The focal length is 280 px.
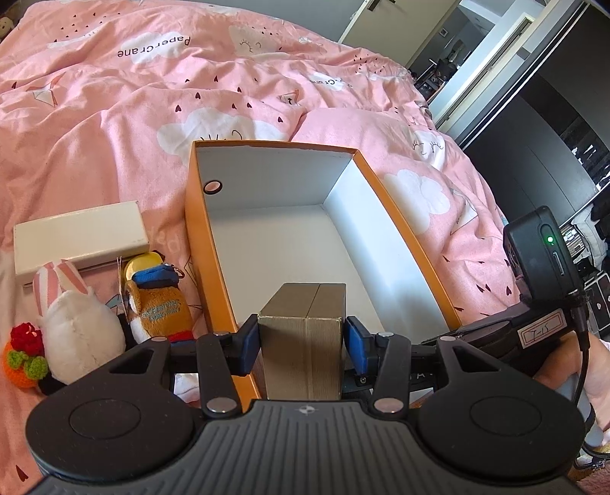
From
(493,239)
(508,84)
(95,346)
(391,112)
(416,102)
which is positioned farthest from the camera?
(508,84)

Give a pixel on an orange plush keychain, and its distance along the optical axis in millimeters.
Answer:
[159, 305], 205 millimeters

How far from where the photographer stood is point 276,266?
33.0 centimetres

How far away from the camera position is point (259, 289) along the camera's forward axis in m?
0.305

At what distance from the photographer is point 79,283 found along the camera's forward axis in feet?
0.572

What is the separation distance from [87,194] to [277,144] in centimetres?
21.0

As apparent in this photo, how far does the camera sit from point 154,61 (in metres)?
0.360

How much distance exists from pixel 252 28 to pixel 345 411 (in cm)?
88.4

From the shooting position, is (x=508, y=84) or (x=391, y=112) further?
(x=508, y=84)

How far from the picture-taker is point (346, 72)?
750mm

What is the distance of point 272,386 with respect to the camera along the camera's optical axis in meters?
0.139

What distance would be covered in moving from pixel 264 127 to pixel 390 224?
0.853 feet

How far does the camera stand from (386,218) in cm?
33.8

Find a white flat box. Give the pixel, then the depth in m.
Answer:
[76,236], 0.194 m

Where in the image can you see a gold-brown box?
(302, 343)

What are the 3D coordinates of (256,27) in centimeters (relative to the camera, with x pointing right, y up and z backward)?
(-14.9, 70.4, -59.6)

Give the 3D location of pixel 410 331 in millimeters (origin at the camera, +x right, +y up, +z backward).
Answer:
(129, -79, -337)

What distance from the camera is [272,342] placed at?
13.2 centimetres

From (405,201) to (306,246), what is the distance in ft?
0.525

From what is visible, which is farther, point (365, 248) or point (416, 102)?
point (416, 102)
